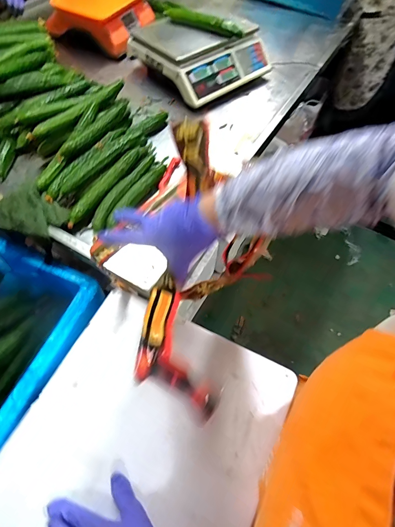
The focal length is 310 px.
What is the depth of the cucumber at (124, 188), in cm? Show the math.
Edge pixels: (151, 150), (92, 229)
Actual size ~ 21.8 cm
Apparent size = sqrt((151 - 92)**2 + (229 - 150)**2) = 99 px
Distance = focal length * actual size / apparent size = 310 * 21.8 / 99 = 68.3 cm
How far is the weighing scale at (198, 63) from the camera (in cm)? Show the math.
Edge pixels: (128, 55), (267, 55)
Actual size ~ 41.4 cm
Apparent size = 267 - 128 = 139 px
Distance = focal length * actual size / apparent size = 310 * 41.4 / 139 = 92.3 cm
